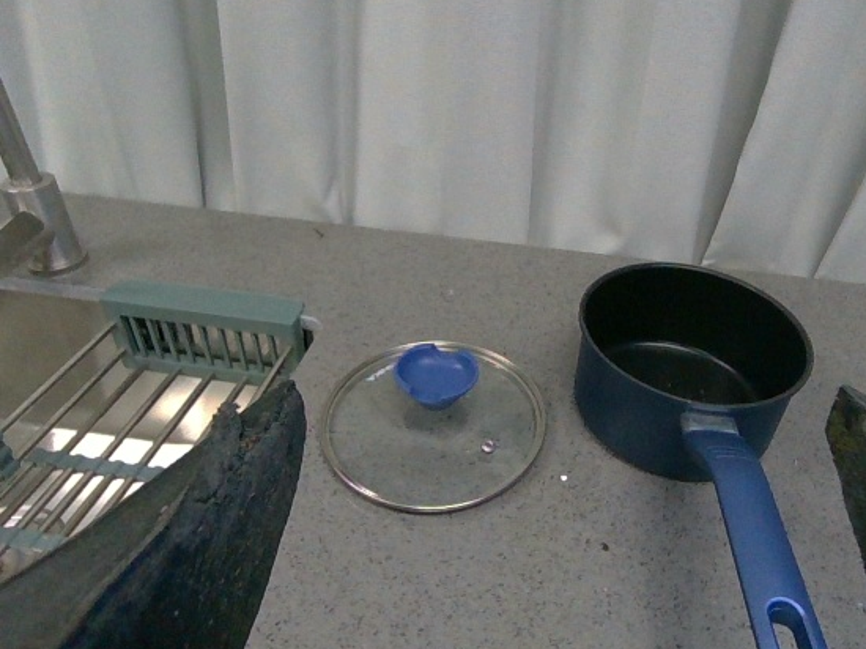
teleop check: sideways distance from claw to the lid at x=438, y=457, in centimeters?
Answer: 5.6 centimetres to the left
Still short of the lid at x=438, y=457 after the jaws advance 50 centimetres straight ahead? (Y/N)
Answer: N
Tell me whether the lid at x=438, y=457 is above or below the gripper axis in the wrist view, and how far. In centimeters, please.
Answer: 26.4 centimetres down
